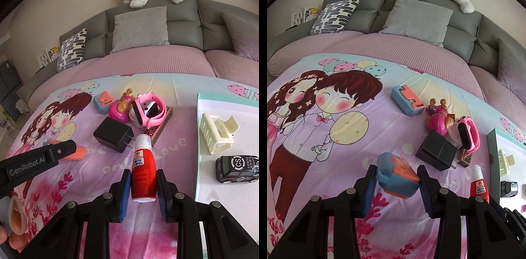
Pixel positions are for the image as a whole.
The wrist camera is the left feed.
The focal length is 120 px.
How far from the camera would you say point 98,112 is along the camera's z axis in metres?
0.271

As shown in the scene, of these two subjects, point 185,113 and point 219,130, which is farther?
point 185,113

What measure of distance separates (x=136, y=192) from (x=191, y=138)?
0.118 meters

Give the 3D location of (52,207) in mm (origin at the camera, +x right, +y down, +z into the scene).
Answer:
(-137, 126, 144)

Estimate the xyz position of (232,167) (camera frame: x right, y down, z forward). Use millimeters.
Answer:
(108, 39, 90)

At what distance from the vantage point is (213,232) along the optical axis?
38mm

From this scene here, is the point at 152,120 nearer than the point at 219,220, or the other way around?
the point at 219,220

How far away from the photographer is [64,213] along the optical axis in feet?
0.184

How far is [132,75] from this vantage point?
36.8 centimetres

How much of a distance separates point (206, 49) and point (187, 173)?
907 millimetres

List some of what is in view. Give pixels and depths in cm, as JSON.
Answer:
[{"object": "black charger", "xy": [113, 137], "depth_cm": 17.9}, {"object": "black toy car", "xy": [238, 169], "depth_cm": 8.6}]

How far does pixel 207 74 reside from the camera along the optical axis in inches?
12.94

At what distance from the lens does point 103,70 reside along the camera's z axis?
0.517 m

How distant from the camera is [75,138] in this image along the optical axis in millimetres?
241

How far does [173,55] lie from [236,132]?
45.8 centimetres

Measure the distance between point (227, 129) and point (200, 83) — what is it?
0.561ft

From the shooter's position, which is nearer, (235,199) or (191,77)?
(235,199)

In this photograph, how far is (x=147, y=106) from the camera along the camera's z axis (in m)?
0.193
